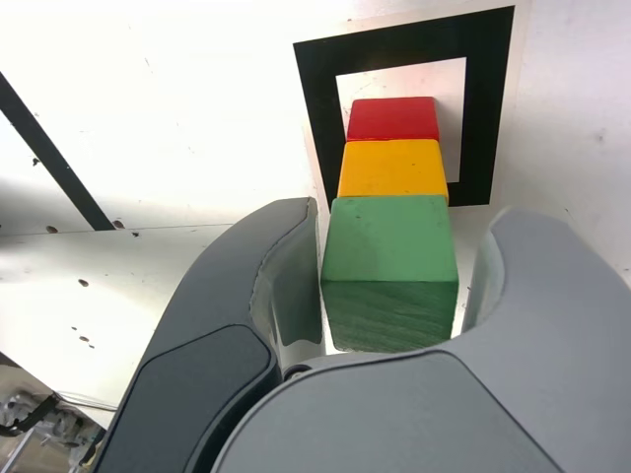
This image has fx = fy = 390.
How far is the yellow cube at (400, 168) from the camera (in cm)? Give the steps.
Actual size: about 3.7 cm
Edges: (342, 166), (442, 170)
Size in pixels = sqrt((442 - 342)^2 + (170 - 166)^2) = 100 px
Depth = focal length * actual size / size in pixels = 390 * 3.7 / 100 = 14.4 cm
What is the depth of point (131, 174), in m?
0.255
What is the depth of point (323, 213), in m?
0.252
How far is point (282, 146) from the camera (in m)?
0.222
